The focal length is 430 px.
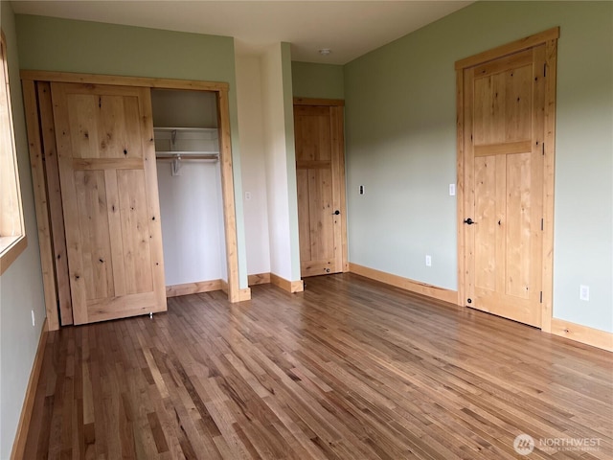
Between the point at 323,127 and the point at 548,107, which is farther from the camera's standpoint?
the point at 323,127

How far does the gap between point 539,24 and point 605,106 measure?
884mm

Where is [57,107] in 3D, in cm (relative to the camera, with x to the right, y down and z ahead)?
(-231, -113, 400)

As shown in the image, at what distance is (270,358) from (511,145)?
2.71m

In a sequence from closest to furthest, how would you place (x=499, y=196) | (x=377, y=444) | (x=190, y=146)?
(x=377, y=444)
(x=499, y=196)
(x=190, y=146)

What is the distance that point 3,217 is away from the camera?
9.64 feet

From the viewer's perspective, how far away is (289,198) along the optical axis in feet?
16.7

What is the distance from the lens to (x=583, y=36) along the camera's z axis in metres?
3.14

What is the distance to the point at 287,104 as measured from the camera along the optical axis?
16.5 ft

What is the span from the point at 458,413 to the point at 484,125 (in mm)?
2676

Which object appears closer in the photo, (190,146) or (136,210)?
(136,210)

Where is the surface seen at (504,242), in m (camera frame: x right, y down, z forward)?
(1.79, 0.12, 3.91)

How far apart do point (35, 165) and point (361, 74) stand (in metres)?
3.91

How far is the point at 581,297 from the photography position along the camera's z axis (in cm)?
329

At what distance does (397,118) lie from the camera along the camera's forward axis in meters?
5.08

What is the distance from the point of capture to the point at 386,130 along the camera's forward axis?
17.4 ft

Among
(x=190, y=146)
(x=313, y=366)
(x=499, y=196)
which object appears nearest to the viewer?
(x=313, y=366)

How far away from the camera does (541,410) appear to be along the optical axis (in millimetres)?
2404

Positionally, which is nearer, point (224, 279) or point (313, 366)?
point (313, 366)

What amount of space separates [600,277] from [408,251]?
2173 mm

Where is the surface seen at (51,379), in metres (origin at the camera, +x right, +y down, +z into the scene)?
(-1.79, 1.05, 3.02)

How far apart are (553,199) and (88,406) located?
11.9 feet

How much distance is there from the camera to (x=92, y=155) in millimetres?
4148
